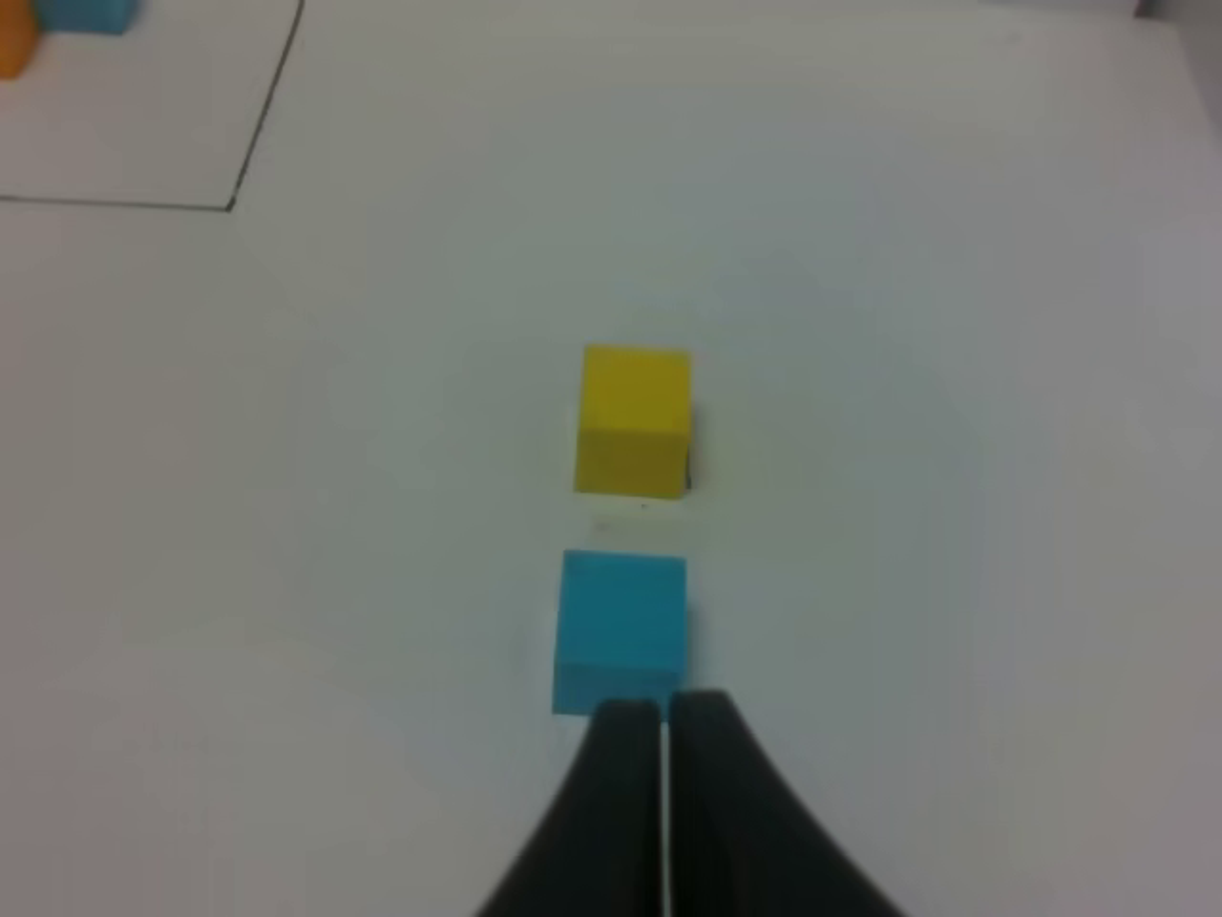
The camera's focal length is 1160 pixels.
breadth of the yellow cube at x=631, y=423 (mm) ... 40
depth at the yellow cube at x=631, y=423 (mm) ... 403
lens-to-blue cube at x=621, y=633 distance (mm) ... 355
